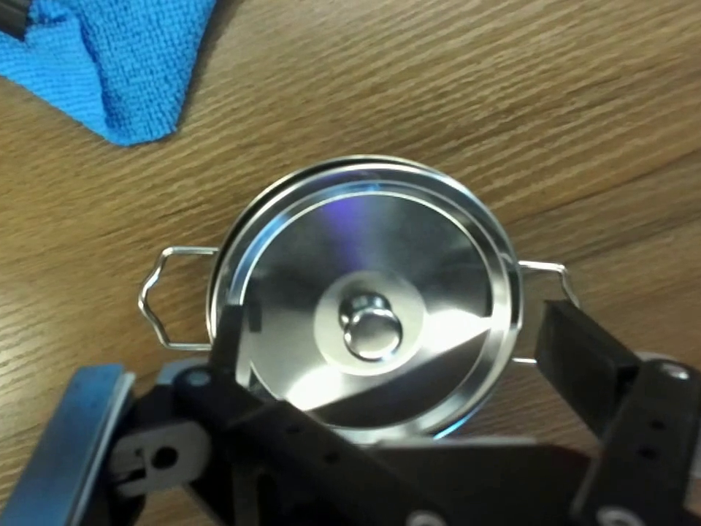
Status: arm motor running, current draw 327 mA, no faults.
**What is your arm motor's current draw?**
327 mA

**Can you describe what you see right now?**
I see a shiny metal pot with a lid and two wire handles on a wooden surface, with a blue cloth at the top left and my black gripper at the bottom.

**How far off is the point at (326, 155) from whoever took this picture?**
around 18.5 centimetres

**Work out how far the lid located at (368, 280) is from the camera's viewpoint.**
around 17.2 centimetres

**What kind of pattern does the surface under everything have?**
Wood grain

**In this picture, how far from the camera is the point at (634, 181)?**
around 19.5 centimetres

